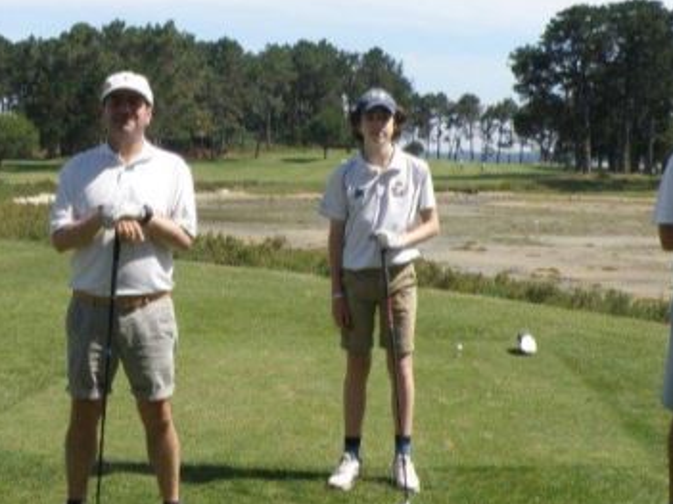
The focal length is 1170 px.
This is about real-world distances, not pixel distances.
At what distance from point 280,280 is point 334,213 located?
10542mm

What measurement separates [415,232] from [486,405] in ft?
8.10

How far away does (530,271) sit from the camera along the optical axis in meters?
27.1

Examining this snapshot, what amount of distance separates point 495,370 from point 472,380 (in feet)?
1.76

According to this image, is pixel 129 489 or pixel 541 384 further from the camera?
pixel 541 384

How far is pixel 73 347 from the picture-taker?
5007 millimetres

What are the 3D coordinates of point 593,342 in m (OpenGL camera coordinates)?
(2.45, -0.86, -11.44)

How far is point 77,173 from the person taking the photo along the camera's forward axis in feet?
16.1

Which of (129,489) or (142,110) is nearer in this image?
(142,110)

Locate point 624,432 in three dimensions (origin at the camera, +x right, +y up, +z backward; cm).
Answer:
(182, -114, -759)

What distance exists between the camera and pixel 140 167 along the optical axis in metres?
4.95

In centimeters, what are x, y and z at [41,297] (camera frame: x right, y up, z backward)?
(-344, -54, -1344)

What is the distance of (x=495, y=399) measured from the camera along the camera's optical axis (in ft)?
27.6

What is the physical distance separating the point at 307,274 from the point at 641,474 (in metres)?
12.4

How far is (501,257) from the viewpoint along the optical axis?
30636mm

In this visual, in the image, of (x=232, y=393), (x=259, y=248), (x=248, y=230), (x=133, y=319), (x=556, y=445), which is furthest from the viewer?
(x=248, y=230)

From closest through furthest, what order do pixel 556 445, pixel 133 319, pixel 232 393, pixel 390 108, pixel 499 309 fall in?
pixel 133 319 → pixel 390 108 → pixel 556 445 → pixel 232 393 → pixel 499 309

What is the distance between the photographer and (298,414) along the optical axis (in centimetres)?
787

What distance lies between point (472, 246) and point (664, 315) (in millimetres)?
18264

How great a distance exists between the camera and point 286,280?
16.8 metres

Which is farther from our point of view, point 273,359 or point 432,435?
point 273,359

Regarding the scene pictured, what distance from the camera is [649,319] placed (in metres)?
15.6

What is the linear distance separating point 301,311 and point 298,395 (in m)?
4.50
